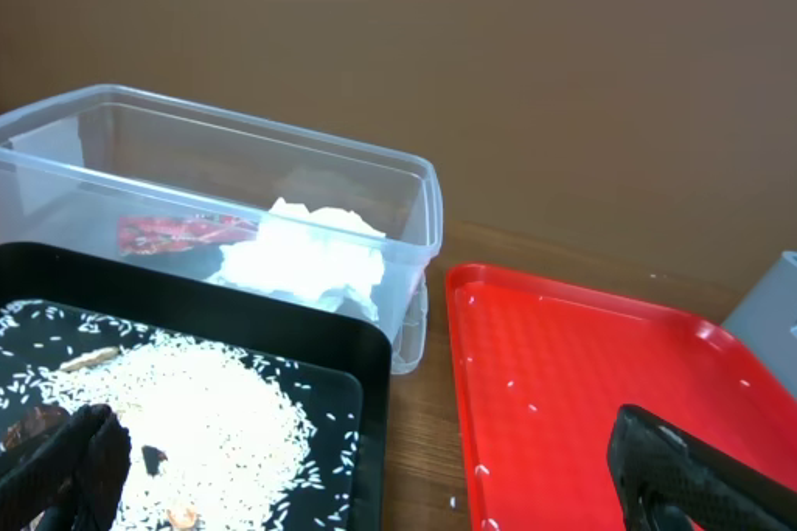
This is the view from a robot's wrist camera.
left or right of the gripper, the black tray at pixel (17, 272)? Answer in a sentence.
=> In this image, the black tray at pixel (17, 272) sits on the gripper's left.
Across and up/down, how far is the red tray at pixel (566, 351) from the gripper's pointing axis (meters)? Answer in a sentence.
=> The in-plane displacement from the gripper axis to the red tray at pixel (566, 351) amounts to 0.170 meters to the right and 0.194 meters down.
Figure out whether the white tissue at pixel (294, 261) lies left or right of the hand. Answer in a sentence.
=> To center on the white tissue at pixel (294, 261), the arm must translate left.
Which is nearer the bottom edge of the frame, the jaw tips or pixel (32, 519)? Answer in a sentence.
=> Pixel (32, 519) is nearer the bottom of the frame than the jaw tips.
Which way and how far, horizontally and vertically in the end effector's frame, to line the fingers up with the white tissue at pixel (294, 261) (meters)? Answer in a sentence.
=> To line the gripper up with the white tissue at pixel (294, 261) in its own frame, it should move 0.048 meters to the left and 0.077 meters down.
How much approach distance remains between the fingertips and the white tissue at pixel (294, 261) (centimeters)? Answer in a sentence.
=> The white tissue at pixel (294, 261) lies ahead of the gripper tips, along the gripper axis, by 22.1 centimeters.
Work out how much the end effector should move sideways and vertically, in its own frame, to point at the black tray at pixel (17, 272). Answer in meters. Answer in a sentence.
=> The in-plane displacement from the gripper axis to the black tray at pixel (17, 272) amounts to 0.237 meters to the left and 0.088 meters down.
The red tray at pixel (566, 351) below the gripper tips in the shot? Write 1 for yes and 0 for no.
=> 0.
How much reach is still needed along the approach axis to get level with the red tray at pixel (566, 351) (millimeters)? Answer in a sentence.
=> The axial distance from the jaws to the red tray at pixel (566, 351) is 281 millimeters.
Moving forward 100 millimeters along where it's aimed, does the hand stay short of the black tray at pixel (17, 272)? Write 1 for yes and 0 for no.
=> 1
